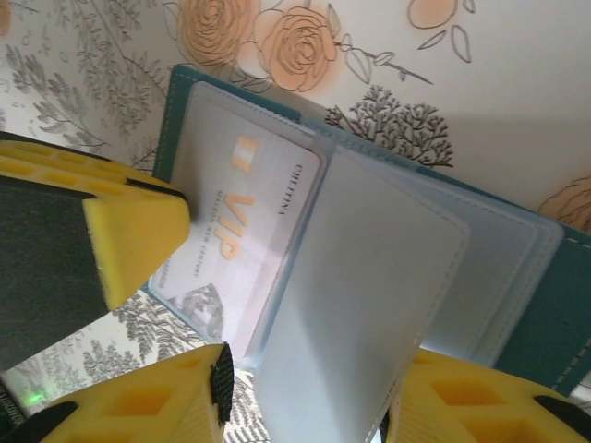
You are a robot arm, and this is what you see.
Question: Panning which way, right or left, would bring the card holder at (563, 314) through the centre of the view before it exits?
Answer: right

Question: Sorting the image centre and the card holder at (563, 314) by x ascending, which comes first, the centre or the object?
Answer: the centre

